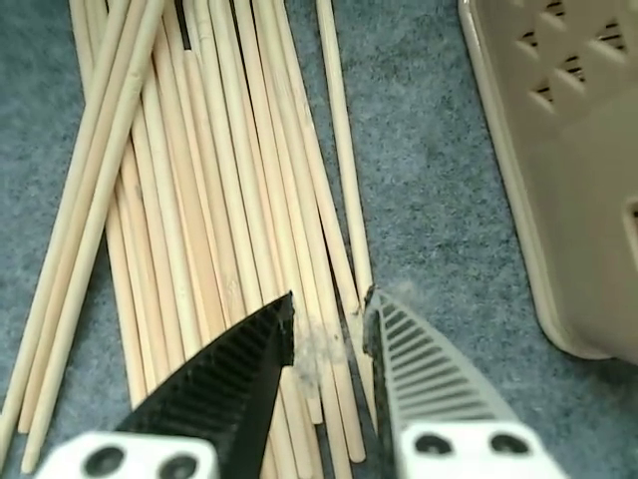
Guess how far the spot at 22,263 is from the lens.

0.157 m.

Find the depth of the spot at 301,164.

Its depth is about 0.148 m.

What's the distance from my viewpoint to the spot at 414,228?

It's roughly 0.154 m from the lens.

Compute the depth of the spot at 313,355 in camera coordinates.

The depth is 0.146 m.

